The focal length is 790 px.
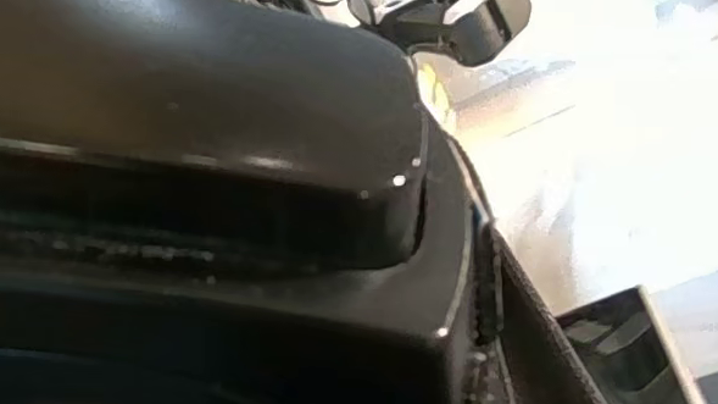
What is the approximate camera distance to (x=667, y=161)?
1334 millimetres

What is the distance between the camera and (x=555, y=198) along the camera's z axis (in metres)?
1.387

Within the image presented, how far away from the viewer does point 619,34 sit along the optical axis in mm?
1701

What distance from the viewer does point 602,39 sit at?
175.7 centimetres

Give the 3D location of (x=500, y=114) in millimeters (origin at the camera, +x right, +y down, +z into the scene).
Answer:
(266, -163, 1532)

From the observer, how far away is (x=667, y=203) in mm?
1356

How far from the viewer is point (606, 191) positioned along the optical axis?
1367 millimetres

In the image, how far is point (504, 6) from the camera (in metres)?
1.016

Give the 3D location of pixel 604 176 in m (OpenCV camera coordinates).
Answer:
(0.410, -0.040, 1.360)

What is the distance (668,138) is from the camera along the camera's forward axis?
52.02 inches

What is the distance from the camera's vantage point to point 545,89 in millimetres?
1523

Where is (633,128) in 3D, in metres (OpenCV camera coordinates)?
(0.444, -0.116, 1.327)

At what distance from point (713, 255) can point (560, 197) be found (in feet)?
0.890
